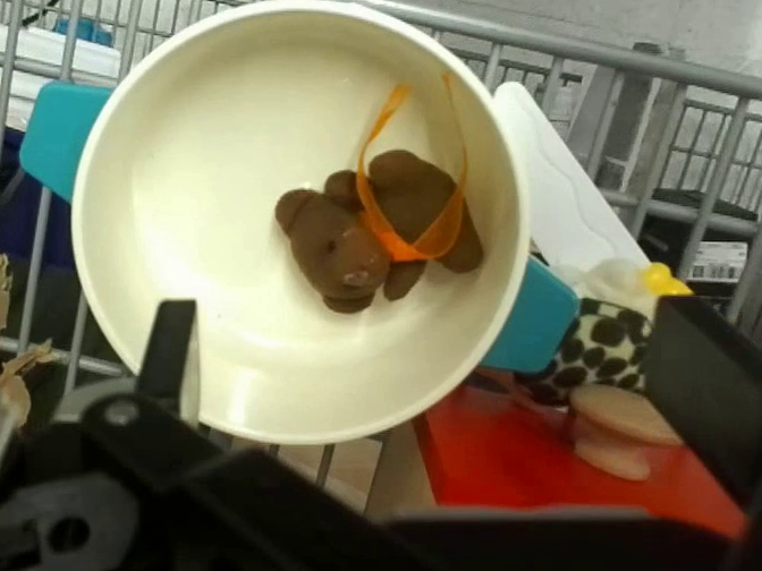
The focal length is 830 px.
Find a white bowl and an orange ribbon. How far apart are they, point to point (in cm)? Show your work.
White bowl: pixel (242, 109), depth ≈ 26.1 cm
Orange ribbon: pixel (433, 243), depth ≈ 25.6 cm
Difference in the image plane ≈ 7.3 cm
Depth difference = 26.1 - 25.6 = 0.5 cm
Straight-line distance = √(difference in the image plane² + depth difference²) = √(7.3² + 0.5²) = 7.3 cm
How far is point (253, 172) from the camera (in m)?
0.27
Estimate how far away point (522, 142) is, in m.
0.27
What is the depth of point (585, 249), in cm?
27.1
